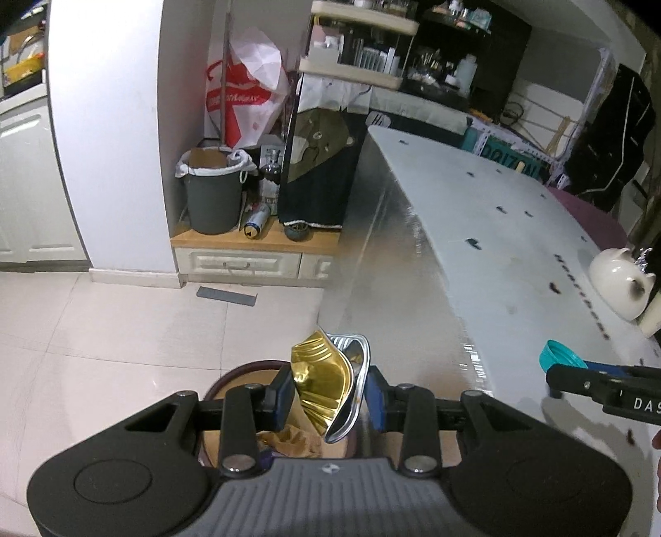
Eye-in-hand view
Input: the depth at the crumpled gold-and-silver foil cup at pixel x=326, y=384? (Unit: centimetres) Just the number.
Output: 14.2
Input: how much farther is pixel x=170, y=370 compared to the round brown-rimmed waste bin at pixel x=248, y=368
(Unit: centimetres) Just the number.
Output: 45.1
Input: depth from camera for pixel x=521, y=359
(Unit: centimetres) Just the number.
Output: 29.6
